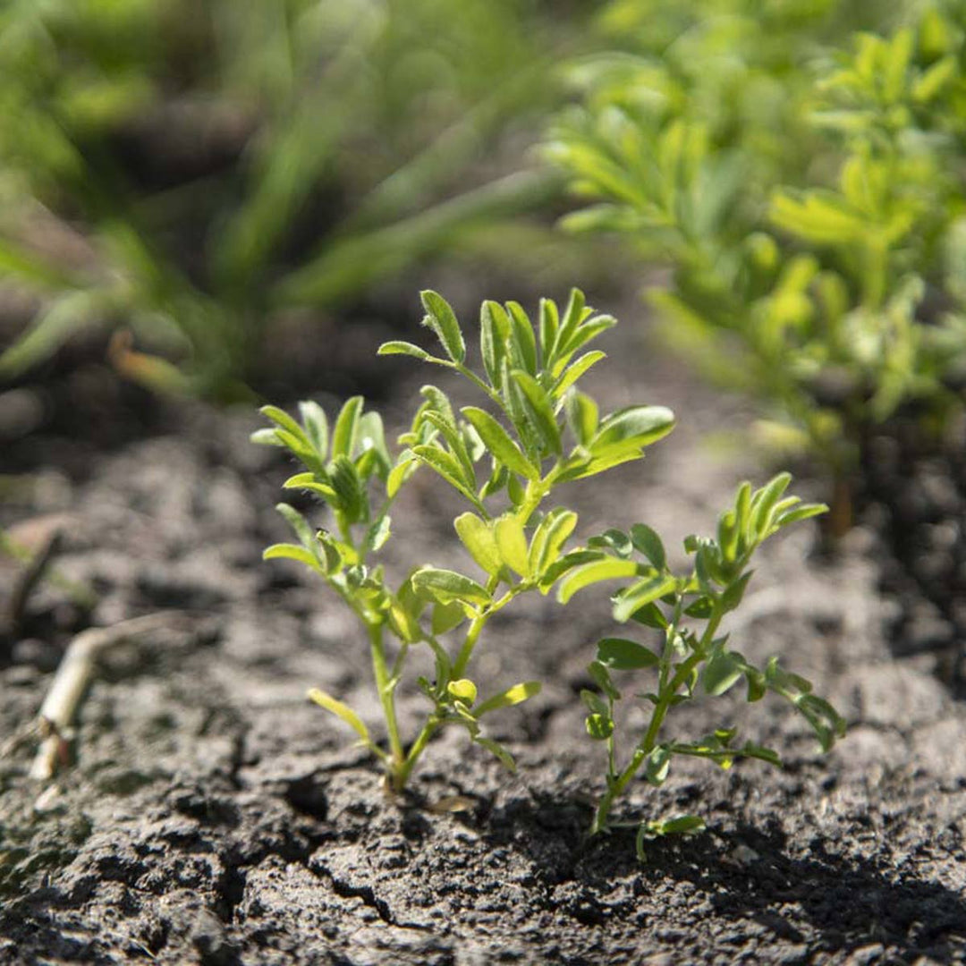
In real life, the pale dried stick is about 4.7 centimeters long.
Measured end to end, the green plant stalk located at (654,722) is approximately 5.1 centimeters.
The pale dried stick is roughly 0.8 centimeters across.
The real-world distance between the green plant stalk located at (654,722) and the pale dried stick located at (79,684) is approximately 14.1 centimeters.
